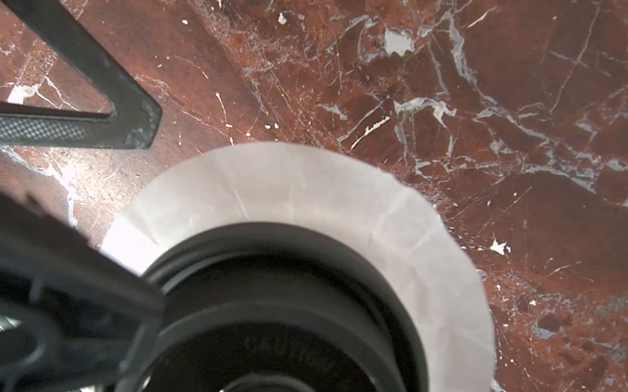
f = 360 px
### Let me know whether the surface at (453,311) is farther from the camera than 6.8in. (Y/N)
N.

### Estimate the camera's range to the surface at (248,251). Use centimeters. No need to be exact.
8cm.

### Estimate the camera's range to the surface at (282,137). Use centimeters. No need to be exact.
26cm.

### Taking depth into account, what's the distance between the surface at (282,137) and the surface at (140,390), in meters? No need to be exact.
0.20m.

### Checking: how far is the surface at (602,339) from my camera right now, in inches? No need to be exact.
12in.

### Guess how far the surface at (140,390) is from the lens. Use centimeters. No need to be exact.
7cm.

